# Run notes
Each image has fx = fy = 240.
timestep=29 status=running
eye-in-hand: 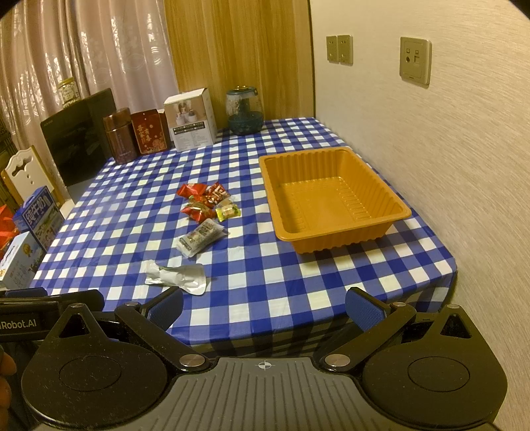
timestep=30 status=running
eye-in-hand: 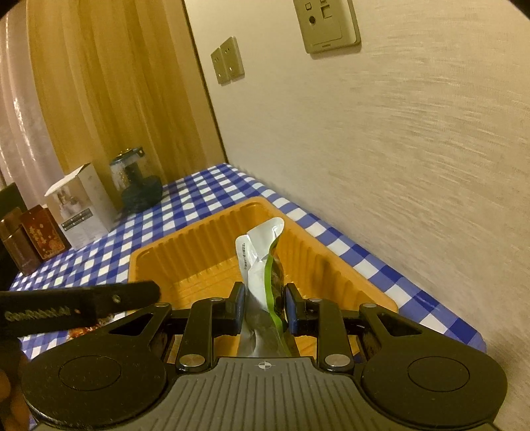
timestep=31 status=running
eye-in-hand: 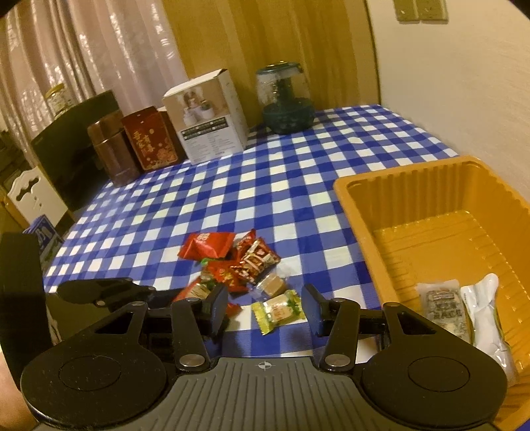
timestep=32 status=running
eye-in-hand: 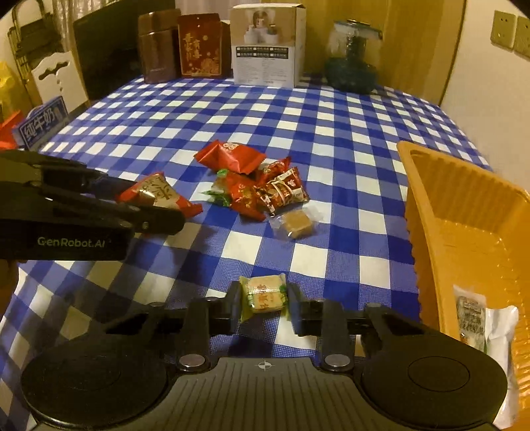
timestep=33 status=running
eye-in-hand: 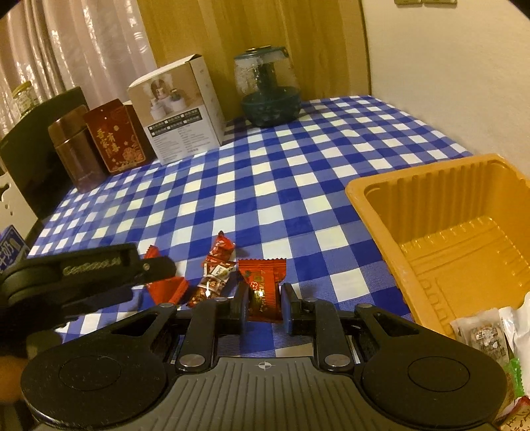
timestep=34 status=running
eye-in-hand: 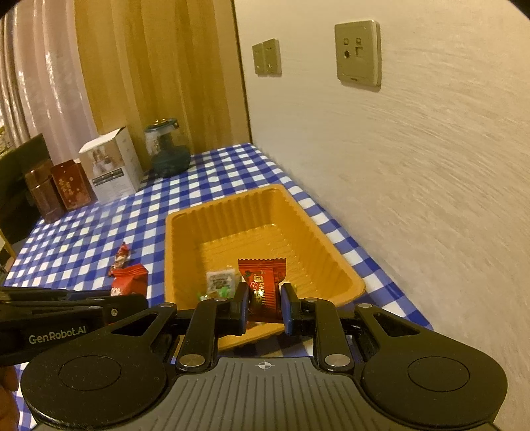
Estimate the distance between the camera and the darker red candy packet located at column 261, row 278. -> It's about 14.8 centimetres away.
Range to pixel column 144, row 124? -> 69.1 centimetres.
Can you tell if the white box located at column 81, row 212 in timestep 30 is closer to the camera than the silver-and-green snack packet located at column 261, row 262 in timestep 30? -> No.
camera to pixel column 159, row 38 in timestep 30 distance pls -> 52.8 centimetres, roughly.
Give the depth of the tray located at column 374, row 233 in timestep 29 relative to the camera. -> Depth: 37.6 centimetres.
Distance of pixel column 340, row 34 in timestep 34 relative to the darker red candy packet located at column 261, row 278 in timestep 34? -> roughly 32.9 centimetres
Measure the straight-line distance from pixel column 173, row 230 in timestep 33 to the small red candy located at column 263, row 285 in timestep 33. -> Roughly 20.1 centimetres in a straight line.
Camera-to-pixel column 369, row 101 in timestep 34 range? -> I'd say 26.8 centimetres.
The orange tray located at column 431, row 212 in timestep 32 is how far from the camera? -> Around 14.0 centimetres.
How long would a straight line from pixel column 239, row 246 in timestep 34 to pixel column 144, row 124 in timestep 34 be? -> 57.2 centimetres or so.
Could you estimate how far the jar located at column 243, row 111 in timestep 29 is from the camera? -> About 77.6 centimetres from the camera.
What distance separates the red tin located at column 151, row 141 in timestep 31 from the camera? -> Close to 55.2 centimetres.
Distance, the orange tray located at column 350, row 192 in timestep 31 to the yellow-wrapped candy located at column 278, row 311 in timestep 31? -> Roughly 14.3 centimetres.
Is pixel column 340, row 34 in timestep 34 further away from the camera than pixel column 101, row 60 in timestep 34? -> No.
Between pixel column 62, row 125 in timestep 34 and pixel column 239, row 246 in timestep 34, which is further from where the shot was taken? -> Pixel column 62, row 125 in timestep 34, by depth.
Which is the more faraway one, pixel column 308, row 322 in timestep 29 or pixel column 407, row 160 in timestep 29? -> Pixel column 407, row 160 in timestep 29 sits farther back.
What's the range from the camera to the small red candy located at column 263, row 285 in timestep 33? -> 14.4 centimetres or so.
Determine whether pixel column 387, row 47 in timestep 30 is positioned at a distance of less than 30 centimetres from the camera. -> Yes.
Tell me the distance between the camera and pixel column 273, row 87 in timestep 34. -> That's 53.6 centimetres.
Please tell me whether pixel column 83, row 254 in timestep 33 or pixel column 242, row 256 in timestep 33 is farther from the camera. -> Pixel column 242, row 256 in timestep 33, it's more distant.
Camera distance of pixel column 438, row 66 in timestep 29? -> I'd estimate 26.4 centimetres.
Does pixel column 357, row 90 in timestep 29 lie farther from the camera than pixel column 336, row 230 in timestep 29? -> Yes.
